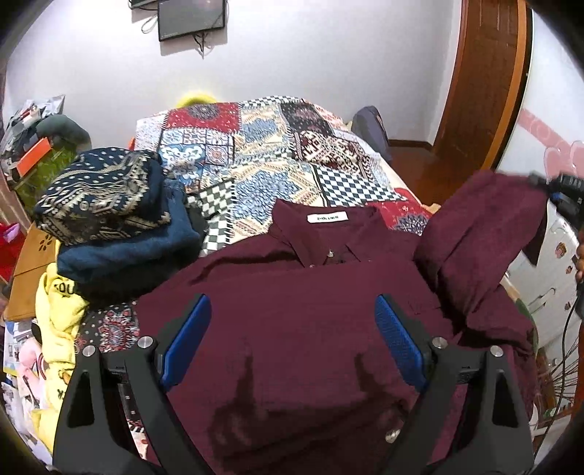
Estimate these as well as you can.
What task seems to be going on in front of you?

Laying out or folding a shirt

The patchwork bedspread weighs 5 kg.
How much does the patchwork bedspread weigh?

The patchwork bedspread weighs 5 kg.

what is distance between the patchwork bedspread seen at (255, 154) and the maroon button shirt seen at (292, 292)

It comes to 0.413 metres.

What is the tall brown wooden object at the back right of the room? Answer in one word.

Door

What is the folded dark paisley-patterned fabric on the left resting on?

The paisley-patterned fabric is on top of folded dark blue fabric.

